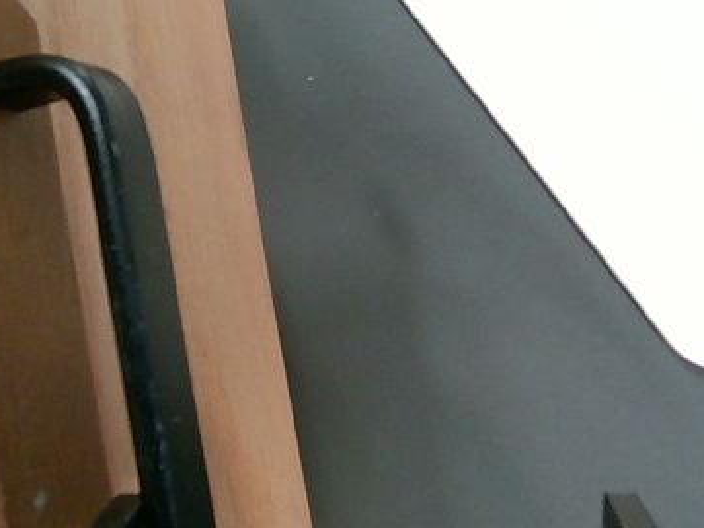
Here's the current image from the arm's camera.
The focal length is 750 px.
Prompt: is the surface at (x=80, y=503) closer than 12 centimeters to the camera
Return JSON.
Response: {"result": false}

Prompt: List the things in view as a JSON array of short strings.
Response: ["black bar handle", "light brown wooden surface", "dark grey surface", "bright white area with a rounded corner", "small dark object at the bottom edge"]

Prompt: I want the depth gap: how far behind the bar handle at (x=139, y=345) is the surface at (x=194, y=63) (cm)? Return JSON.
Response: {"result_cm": 11.4}

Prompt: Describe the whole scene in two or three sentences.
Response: A black bar handle is attached to a light brown wooden surface on the left. Beside it is a smooth dark grey surface, with a bright white area that has a rounded corner at the upper right. A small dark object pokes in at the bottom edge near the right.

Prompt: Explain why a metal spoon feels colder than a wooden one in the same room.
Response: Metal conducts heat away from your hand faster than wood does.

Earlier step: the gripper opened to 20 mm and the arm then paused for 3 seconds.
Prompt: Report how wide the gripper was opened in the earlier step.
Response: 20 mm

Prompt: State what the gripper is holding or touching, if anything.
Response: Nothing that can be seen

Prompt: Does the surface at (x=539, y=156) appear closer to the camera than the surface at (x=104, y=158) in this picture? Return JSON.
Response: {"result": false}

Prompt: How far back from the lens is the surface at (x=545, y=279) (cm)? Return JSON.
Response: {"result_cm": 38.4}

